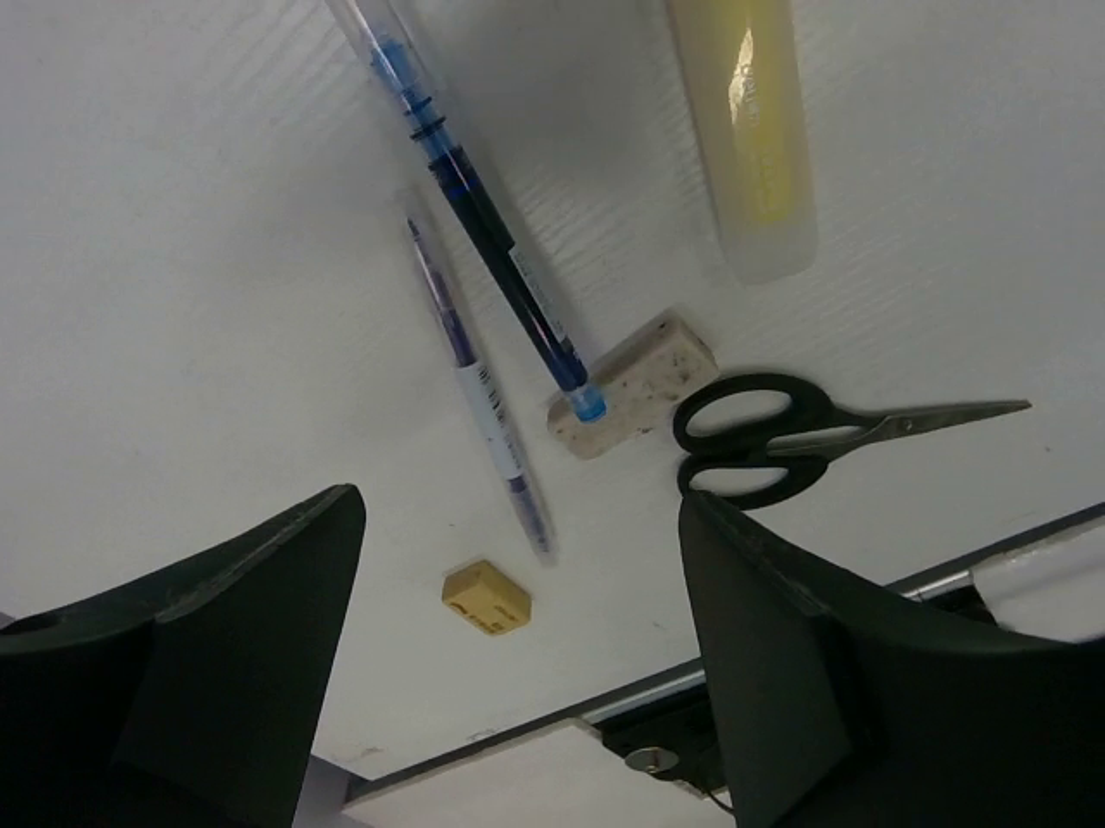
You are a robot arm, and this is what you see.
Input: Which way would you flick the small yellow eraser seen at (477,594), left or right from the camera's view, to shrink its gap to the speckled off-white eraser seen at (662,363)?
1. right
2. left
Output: 1. right
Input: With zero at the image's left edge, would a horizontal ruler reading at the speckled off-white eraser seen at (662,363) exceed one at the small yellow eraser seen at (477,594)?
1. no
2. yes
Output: 2. yes
